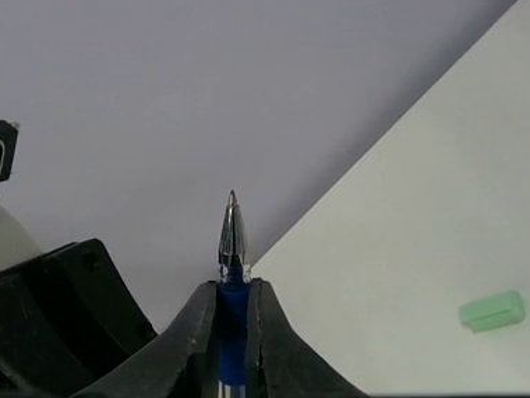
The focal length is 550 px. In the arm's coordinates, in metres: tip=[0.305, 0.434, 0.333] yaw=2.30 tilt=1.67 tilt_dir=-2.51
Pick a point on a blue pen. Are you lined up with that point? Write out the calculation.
Blue pen: pixel (233, 282)
Going straight down, the gripper lands: below the image
Gap right in the image ≈ 0.008 m
Gap up in the image ≈ -0.006 m (measured in the arm's xy plane; from this camera angle, the point appears above the landing spot)
Image right, in the arm's axes = (cos(yaw), sin(yaw)) = (cos(2.30), sin(2.30)) = (-0.666, 0.746)
Image up, in the arm's axes = (-sin(yaw), cos(yaw)) = (-0.746, -0.666)
Move = gap right * image right + gap up * image up = 0.008 * (-0.666, 0.746) + (-0.006) * (-0.746, -0.666) = (-0.001, 0.010) m
Goal = tip + move = (0.305, 0.434) + (-0.001, 0.010) = (0.304, 0.444) m
Distance to move = sqrt((-0.001)^2 + 0.010^2) = 0.010 m
Lined up (within 0.02 m)? 0.010 < 0.02, so yes
